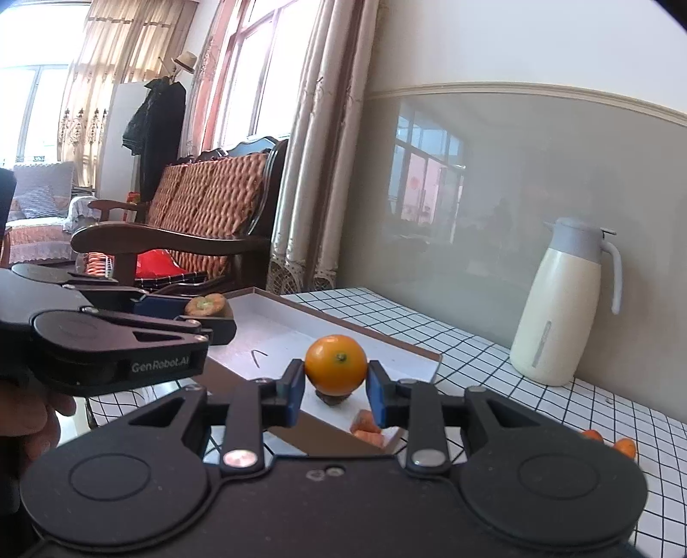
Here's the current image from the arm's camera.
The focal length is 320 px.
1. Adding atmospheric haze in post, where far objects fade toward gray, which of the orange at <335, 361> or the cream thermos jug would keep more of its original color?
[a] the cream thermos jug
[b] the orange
b
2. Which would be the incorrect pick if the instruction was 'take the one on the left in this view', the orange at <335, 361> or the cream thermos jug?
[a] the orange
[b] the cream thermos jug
b
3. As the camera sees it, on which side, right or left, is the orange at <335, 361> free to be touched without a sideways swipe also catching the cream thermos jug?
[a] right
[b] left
b
